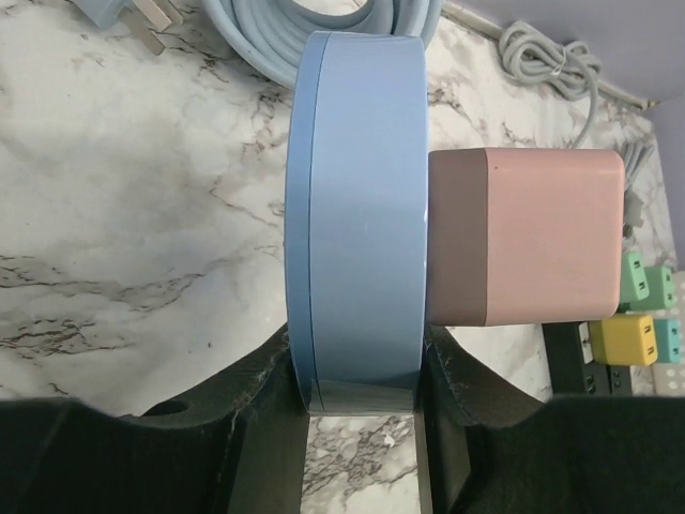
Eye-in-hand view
### quick q: pixel column 192, row 28 under 400 millimetres from the cam? Answer yes or no.
Yes.

### Would you say pixel column 561, row 29 lies more than 200 millimetres from where the camera is? Answer yes or no.
Yes.

### How far does pixel column 256, row 131 lie from the point of view of this shot? Tell me briefly.
Looks like 249 millimetres.

### What's the as-the-crow-flies distance from pixel column 524, row 66 to pixel column 192, row 28? Tell me briefly.
~311 millimetres

### Tell me how far it is between pixel column 256, row 131 and pixel column 228, row 475. Tell me briefly.
Approximately 212 millimetres.

### i need the depth for pixel column 654, row 239
Tell me briefly.
Close to 619 millimetres.

### does the camera sit more than 200 millimetres from pixel column 524, row 66
Answer yes or no.
Yes.

